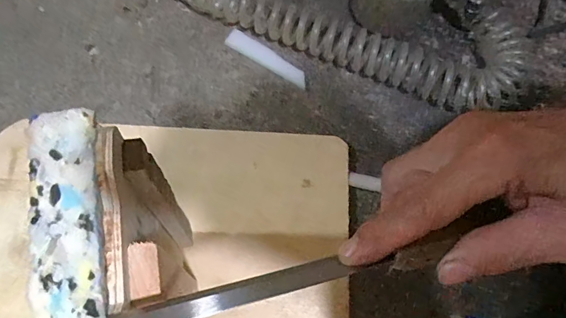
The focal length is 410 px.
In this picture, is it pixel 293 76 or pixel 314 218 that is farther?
pixel 293 76

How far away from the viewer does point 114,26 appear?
61.3cm

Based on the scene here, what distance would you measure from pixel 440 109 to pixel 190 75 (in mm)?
355

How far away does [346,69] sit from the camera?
58.4cm

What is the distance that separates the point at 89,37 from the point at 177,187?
0.282 metres

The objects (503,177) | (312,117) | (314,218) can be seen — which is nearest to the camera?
(503,177)

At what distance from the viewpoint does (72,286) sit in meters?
0.180

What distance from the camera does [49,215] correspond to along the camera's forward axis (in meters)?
0.192

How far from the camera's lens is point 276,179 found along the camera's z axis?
0.518 meters

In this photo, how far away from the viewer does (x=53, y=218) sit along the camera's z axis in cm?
19.1

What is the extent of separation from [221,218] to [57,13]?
409 millimetres

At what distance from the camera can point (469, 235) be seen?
200 mm

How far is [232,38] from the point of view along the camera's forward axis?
0.599 metres

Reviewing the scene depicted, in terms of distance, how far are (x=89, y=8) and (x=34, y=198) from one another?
0.527m

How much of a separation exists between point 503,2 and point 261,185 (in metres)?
0.479

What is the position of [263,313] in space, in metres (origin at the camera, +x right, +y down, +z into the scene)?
(-0.021, 0.173, 0.459)

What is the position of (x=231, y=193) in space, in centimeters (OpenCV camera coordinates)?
(-6.3, 4.3, 50.7)

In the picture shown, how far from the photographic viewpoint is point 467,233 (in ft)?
0.665

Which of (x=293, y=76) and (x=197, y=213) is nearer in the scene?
(x=197, y=213)

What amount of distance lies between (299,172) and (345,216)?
0.262 feet

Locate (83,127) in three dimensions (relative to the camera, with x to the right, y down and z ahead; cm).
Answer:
(-10.1, -1.6, 20.8)

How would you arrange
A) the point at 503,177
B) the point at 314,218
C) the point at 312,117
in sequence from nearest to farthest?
the point at 503,177 < the point at 314,218 < the point at 312,117

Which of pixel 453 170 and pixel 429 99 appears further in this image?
pixel 429 99
